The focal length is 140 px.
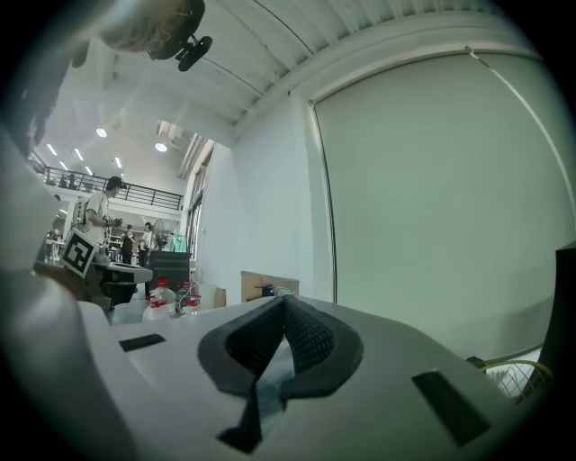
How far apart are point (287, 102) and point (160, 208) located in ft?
20.986

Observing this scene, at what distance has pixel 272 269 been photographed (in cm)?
88.7

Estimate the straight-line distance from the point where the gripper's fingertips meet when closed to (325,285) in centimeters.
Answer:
71.7

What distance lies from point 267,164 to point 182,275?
158.0 centimetres

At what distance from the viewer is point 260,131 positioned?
1.314 metres

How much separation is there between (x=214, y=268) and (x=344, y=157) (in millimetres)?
1821

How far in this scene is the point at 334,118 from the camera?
922 millimetres

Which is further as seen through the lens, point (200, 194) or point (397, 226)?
point (200, 194)

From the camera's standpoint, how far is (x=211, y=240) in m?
1.790

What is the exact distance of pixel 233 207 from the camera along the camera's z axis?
142.4cm

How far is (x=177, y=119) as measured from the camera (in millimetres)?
1124

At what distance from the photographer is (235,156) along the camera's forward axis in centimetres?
165.3

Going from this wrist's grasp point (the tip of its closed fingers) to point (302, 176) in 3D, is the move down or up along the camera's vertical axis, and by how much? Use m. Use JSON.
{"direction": "up", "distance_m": 0.360}

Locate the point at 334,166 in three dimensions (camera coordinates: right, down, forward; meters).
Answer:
(0.338, -0.434, 0.894)

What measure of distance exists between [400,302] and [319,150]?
1.102 metres

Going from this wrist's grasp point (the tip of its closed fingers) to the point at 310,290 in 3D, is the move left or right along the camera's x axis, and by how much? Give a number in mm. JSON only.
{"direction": "right", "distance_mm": 129}

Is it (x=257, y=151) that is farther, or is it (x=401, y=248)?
(x=257, y=151)

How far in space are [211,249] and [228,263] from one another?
572 millimetres

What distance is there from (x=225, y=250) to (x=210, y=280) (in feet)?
2.140

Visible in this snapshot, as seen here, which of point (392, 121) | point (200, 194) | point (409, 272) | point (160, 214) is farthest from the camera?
point (160, 214)

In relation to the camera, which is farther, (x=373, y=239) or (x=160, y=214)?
(x=160, y=214)

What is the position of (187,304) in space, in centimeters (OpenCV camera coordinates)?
(-86.6, 67.9, 94.7)

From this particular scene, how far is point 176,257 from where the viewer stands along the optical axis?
4.462 ft

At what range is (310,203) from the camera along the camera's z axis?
0.723 m

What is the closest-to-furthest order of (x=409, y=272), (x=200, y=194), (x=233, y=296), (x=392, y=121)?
(x=409, y=272) < (x=392, y=121) < (x=233, y=296) < (x=200, y=194)

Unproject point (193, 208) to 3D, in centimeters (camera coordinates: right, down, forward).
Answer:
(-346.0, -69.6, 446.3)

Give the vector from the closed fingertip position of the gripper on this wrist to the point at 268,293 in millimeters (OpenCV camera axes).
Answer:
(-89, 304, 579)
